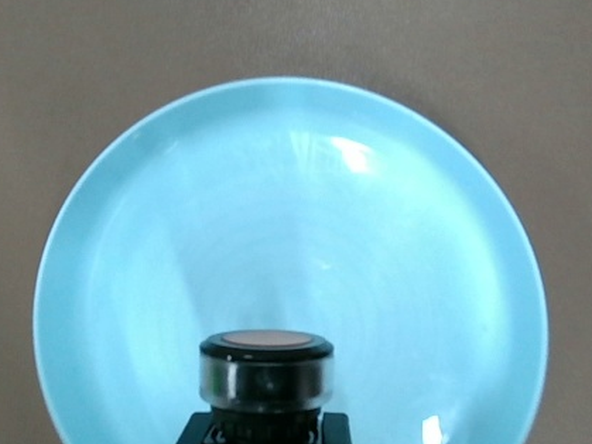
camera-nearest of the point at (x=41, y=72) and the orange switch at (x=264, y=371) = The orange switch at (x=264, y=371)
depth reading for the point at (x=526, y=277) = 190 mm
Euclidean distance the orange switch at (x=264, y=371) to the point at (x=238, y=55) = 127 mm
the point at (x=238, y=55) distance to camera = 210 mm
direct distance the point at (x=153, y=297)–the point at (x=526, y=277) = 139 mm
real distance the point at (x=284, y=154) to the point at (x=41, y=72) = 101 mm
